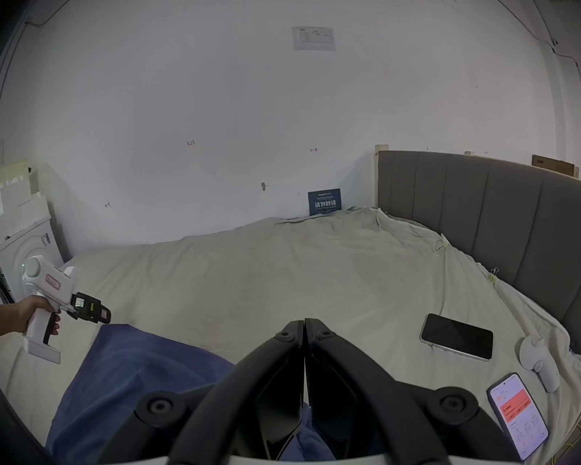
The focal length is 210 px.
1. Calculate the distance from the spot at <312, 119> to the spot at <253, 165>. Report lengths in centimetres. Digits only.
37
2. Checking: how far is the spot at <252, 170> from the spot at <277, 347>? Report lengths in centimetres. Digits only.
99
3. how far away is the spot at <440, 177> from the spot at <379, 148>
Report lengths in centimetres. Digits only.
48
4. How much farther from the camera is the spot at <252, 170> than the spot at <277, 347>? Report lengths in centimetres. Digits only.
90
5. So is the spot at <253, 165> further from the camera than 40 cm, would you say? Yes or no?
Yes.
6. What's the camera depth reading for the spot at <440, 177>? Report lengths in centimetres. Digits only.
52
7. Estimate the camera's range to the spot at <327, 189>. Report lengths in centimetres. Digits only.
105
8. The spot at <312, 119> is how far from the camera? Report lengths in centimetres. Digits only.
92
